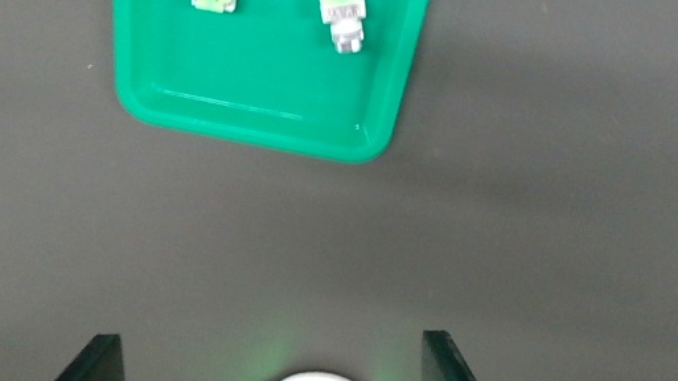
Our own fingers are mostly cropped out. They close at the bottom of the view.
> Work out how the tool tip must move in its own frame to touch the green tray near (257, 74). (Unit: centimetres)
left 3.9 centimetres, then up 12.8 centimetres, then forward 35.0 centimetres
